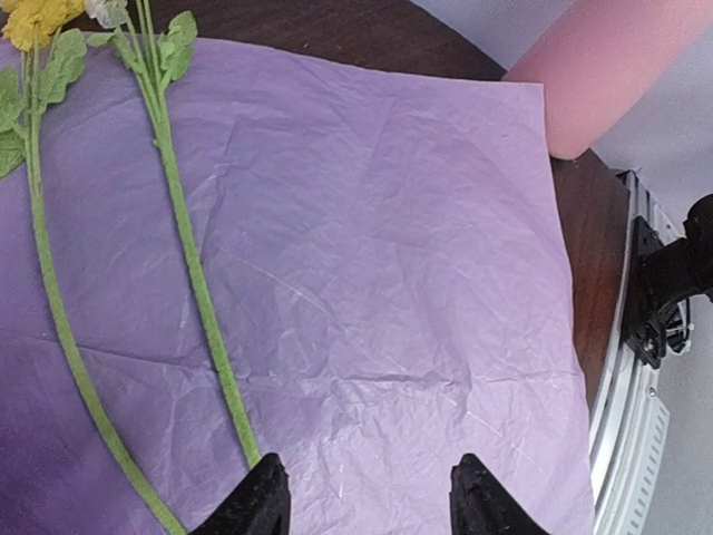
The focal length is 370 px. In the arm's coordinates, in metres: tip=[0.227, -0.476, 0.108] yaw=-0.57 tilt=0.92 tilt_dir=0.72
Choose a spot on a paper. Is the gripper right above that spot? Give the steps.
Paper: at (374, 211)
Spot straight below the gripper: (306, 459)
Offset right in the image ≈ 0.035 m
Offset up in the image ≈ 0.152 m
Image right, in the arm's axes = (cos(yaw), sin(yaw)) = (cos(-0.57), sin(-0.57)) = (0.842, -0.540)
Image up, in the arm's axes = (-sin(yaw), cos(yaw)) = (0.540, 0.842)
Move = offset right · image right + offset up · image up = 0.035 · (0.842, -0.540) + 0.152 · (0.540, 0.842) = (0.112, 0.109) m
Target = tip + move = (0.227, -0.476) + (0.112, 0.109) = (0.339, -0.367) m
Distance to move = √(0.112² + 0.109²) = 0.156 m
Lined up (within 0.02 m)? 0.156 ≥ 0.02, so no
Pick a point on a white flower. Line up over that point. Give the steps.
White flower: at (115, 16)
Spot straight below the gripper: (306, 459)
Offset right in the image ≈ -0.217 m
Offset up in the image ≈ 0.315 m
Image right, in the arm's axes = (cos(yaw), sin(yaw)) = (cos(-0.57), sin(-0.57)) = (0.842, -0.540)
Image up, in the arm's axes = (-sin(yaw), cos(yaw)) = (0.540, 0.842)
Move = offset right · image right + offset up · image up = -0.217 · (0.842, -0.540) + 0.315 · (0.540, 0.842) = (-0.013, 0.382) m
Target = tip + move = (0.227, -0.476) + (-0.013, 0.382) = (0.214, -0.094) m
Distance to move = √((-0.013)² + 0.382²) = 0.382 m
Lined up before moving (within 0.02 m)? 0.382 ≥ 0.02, so no
